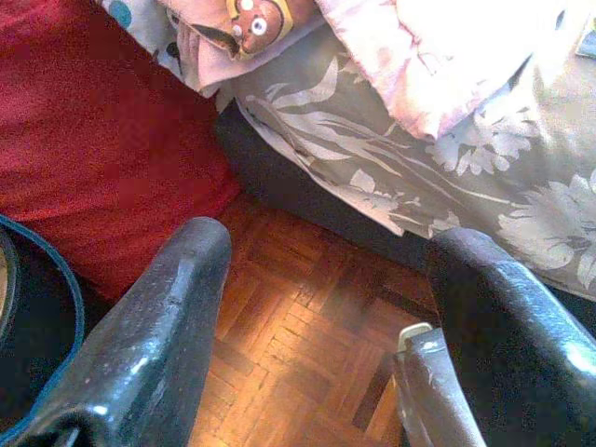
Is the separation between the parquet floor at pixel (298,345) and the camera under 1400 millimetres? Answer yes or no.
yes

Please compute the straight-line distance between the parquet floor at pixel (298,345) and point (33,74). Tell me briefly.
That's roughly 536 millimetres.

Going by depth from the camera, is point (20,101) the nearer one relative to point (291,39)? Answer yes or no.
no

